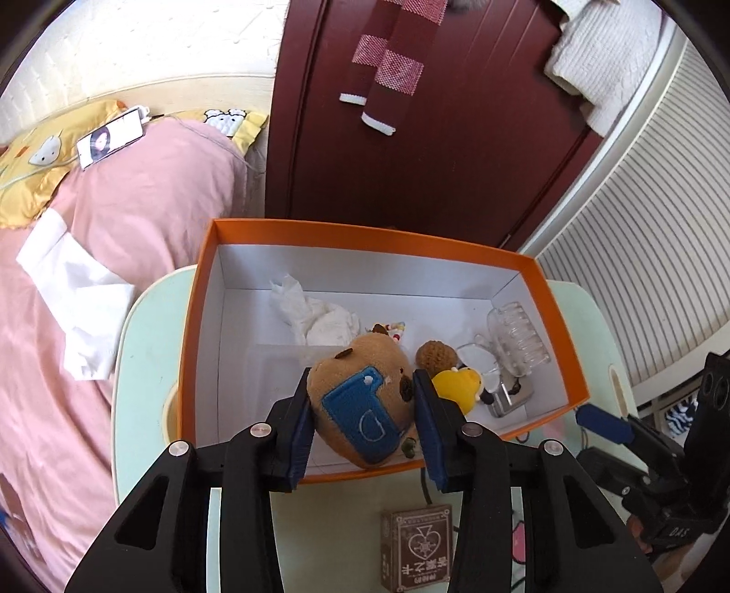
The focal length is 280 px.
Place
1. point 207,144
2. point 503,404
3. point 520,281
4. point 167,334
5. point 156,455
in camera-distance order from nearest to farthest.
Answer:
point 156,455 → point 167,334 → point 503,404 → point 520,281 → point 207,144

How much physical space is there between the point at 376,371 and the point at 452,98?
617 millimetres

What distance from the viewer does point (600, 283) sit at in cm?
53.4

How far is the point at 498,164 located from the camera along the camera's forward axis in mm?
593

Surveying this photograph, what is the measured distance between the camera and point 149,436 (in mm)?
122

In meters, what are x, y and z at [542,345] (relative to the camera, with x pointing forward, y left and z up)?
(0.159, -0.120, -0.027)

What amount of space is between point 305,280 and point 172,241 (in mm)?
226

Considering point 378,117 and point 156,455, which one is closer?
point 156,455

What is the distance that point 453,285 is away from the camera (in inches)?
8.83

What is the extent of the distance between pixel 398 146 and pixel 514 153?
0.30 metres

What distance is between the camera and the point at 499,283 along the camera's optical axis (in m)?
0.23

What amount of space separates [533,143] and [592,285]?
0.40 meters

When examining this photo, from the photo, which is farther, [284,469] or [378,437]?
[378,437]

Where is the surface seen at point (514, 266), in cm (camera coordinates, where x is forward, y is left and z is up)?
(20.9, -12.7, 3.3)

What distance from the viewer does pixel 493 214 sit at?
73.3 cm

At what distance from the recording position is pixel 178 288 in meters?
0.18

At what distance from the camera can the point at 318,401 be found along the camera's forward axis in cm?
9.4

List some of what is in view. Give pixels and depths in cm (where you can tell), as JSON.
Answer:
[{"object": "bed", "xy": [114, 237]}, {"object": "cartoon-print pillow", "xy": [41, 159]}, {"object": "dark-red wardrobe", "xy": [434, 151], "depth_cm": 57.8}, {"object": "scarf", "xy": [388, 68], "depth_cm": 34.1}]
